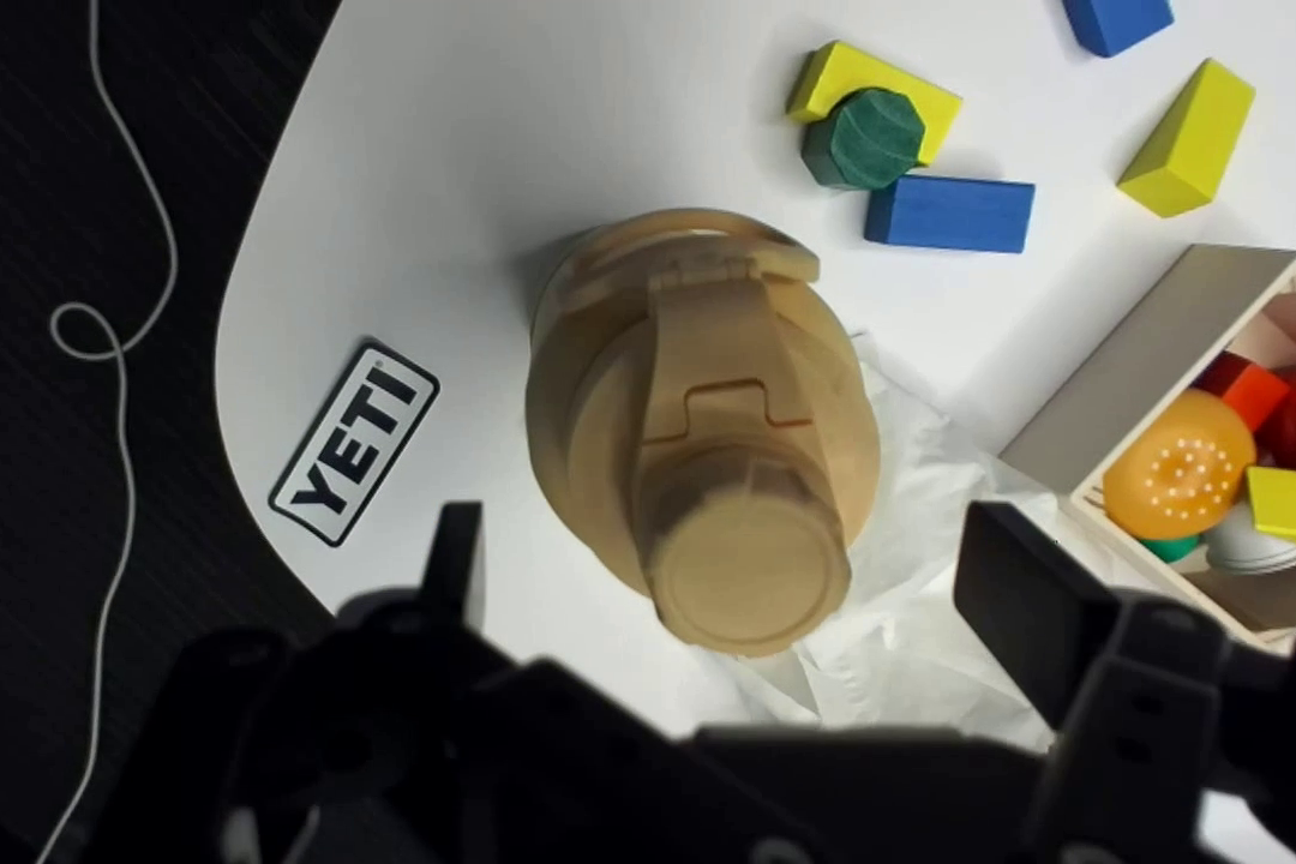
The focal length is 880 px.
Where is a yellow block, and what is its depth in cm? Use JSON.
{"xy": [876, 73], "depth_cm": 36.2}
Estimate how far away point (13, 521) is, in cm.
126.7
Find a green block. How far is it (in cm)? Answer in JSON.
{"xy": [865, 137], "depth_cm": 35.9}
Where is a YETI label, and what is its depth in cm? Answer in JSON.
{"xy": [354, 445], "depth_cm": 43.3}
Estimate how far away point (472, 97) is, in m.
0.389
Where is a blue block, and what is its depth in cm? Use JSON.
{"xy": [951, 215], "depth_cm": 37.6}
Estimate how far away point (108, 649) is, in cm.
132.9
